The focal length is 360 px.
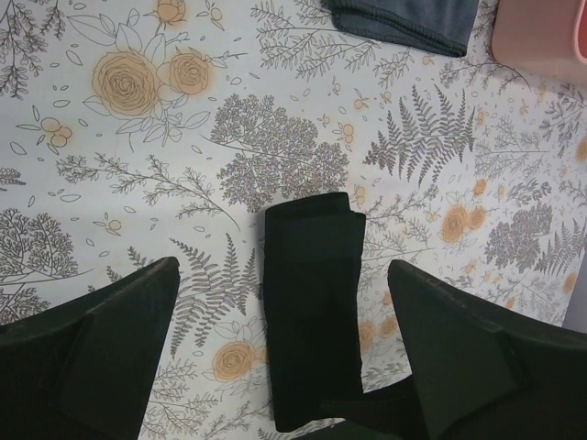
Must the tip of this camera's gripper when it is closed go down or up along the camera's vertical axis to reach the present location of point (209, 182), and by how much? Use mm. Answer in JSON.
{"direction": "up", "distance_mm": 48}

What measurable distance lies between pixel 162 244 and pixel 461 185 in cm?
33.1

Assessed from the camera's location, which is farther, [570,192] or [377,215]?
[570,192]

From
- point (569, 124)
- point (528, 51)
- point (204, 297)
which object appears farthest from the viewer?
point (569, 124)

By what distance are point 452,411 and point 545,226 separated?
55.1 cm

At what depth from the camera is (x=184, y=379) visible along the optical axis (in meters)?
0.302

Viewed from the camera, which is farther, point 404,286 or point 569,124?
point 569,124

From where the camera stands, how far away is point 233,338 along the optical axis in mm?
314

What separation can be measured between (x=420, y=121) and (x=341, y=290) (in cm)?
18.3

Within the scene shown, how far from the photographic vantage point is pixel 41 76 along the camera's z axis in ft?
0.673

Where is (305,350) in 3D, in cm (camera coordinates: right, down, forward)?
(1.8, 11.6, 32.7)

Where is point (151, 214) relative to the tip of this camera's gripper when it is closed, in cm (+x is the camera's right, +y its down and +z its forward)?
(-9.4, -2.4, 10.5)

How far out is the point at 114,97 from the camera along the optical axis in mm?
225

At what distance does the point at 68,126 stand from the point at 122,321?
0.170 m

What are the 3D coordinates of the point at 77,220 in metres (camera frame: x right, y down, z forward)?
(-0.136, -0.002, 0.233)

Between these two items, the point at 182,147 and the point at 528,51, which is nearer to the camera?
the point at 182,147

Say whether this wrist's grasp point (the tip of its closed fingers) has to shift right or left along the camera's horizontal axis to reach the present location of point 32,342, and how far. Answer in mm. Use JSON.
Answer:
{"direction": "left", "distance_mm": 45}

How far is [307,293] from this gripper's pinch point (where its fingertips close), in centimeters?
15.8

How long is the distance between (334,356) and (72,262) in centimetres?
23.6

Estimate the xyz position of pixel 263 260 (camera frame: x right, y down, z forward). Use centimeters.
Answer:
(-1.9, 3.2, 30.8)

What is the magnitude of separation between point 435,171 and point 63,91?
0.338 metres

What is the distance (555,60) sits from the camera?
32.9cm

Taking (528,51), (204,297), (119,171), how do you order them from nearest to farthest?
(119,171)
(204,297)
(528,51)

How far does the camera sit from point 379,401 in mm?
299

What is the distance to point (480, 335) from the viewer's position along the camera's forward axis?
8.0 centimetres

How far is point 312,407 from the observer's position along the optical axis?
0.364 metres

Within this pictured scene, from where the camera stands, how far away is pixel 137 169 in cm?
24.2
